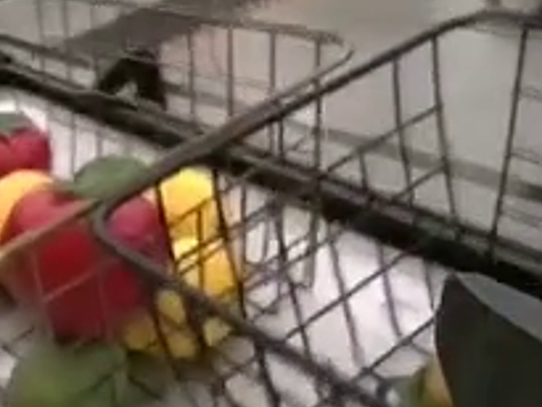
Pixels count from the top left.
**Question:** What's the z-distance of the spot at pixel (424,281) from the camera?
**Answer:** 46.1 cm.

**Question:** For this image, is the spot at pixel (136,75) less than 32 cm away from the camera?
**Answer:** No.

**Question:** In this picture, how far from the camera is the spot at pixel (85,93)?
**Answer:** 69.0 cm.

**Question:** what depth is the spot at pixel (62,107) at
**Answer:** 71.2 cm.

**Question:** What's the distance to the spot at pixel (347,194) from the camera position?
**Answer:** 51.5 cm.

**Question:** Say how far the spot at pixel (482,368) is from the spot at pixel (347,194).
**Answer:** 41.2 cm.

